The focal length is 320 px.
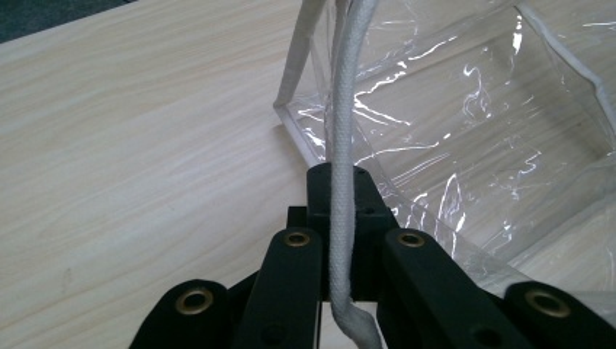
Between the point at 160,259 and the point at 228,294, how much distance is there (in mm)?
197

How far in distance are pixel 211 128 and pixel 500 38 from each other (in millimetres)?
301

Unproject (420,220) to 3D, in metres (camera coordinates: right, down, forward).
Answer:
(0.091, 0.037, 0.255)

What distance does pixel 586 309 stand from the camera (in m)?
0.06

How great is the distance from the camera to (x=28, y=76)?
0.27 metres

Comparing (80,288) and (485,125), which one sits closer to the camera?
(80,288)

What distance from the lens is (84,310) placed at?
0.22 metres

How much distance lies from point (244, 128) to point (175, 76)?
3.23 inches

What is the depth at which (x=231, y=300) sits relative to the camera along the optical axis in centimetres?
6.7

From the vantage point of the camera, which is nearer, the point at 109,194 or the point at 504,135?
the point at 109,194

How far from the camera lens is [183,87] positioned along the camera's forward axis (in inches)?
10.95

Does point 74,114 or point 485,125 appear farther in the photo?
point 485,125

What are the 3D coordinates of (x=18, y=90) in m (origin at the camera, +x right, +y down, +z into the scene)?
(-0.247, -0.071, 0.266)

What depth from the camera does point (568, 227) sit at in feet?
0.86

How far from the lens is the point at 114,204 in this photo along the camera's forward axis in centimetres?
24.3

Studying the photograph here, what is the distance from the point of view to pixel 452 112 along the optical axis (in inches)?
11.37

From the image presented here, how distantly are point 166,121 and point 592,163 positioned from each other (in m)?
0.38

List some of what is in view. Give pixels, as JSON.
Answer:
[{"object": "clear plastic bag", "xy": [471, 146]}]
